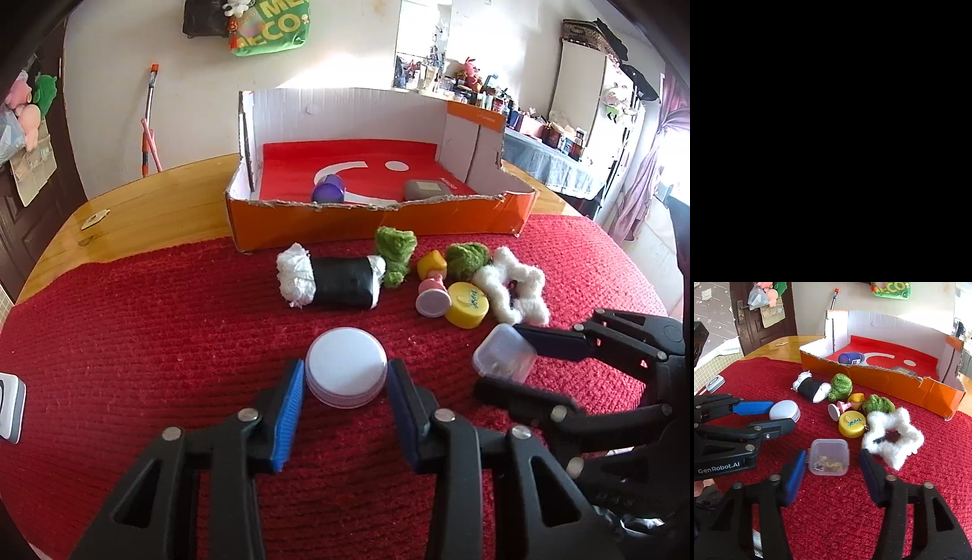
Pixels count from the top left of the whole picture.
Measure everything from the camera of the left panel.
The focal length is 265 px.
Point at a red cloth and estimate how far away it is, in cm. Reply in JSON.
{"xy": [172, 328], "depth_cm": 13.5}
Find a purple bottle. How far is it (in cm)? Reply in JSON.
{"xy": [328, 193], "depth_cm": 19.6}
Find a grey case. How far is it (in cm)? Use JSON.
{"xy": [425, 190], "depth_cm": 22.7}
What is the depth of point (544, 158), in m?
0.736
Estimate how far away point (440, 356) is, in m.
0.135
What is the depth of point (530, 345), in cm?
12.6
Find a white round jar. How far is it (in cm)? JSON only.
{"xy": [347, 373], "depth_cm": 11.4}
